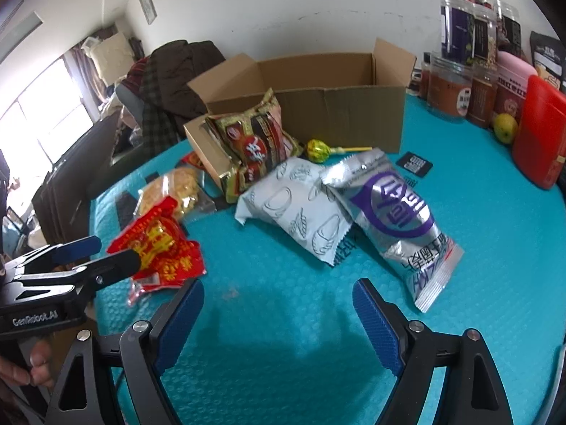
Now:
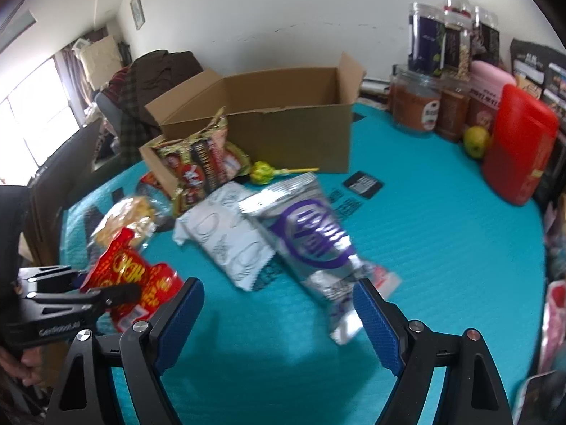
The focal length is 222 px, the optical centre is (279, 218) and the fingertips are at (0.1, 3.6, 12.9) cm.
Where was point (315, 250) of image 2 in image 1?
[398, 219]
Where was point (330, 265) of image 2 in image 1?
[412, 234]
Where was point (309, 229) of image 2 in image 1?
[394, 199]
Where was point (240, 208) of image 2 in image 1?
[319, 180]
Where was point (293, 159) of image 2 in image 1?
[347, 138]
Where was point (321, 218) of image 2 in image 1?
[402, 188]
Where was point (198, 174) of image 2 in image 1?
[261, 147]
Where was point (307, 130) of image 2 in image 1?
[364, 109]
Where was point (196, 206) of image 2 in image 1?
[260, 181]
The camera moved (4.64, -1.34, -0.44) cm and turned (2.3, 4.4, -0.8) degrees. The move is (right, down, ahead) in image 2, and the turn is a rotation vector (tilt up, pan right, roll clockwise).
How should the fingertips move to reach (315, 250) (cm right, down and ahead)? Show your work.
Match in image 1: (398, 219)
Lens distortion: too large to triangulate
Depth ≈ 14.5 cm
Right of the camera = (x - centre x) * depth / focal length = (315 - 279) * 14.5 / 222 = 2.4 cm
Down from the camera = (y - centre y) * depth / focal length = (250 - 218) * 14.5 / 222 = 2.1 cm
From the fingertips = (right, down, depth) - fingertips = (2.4, 2.1, 14.5) - (0.1, 3.6, 12.9) = (2.3, -1.5, 1.6) cm
Between the fingers? no
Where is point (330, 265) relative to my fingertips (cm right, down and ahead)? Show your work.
Match in image 1: (412, 234)
Lens distortion: too large to triangulate
Depth ≈ 14.1 cm
Right of the camera = (x - centre x) * depth / focal length = (330 - 279) * 14.1 / 222 = 3.2 cm
Down from the camera = (y - centre y) * depth / focal length = (265 - 218) * 14.1 / 222 = 3.0 cm
From the fingertips = (right, down, depth) - fingertips = (3.2, 3.0, 14.1) - (0.1, 3.6, 12.9) = (3.1, -0.6, 1.2) cm
Between the fingers? maybe
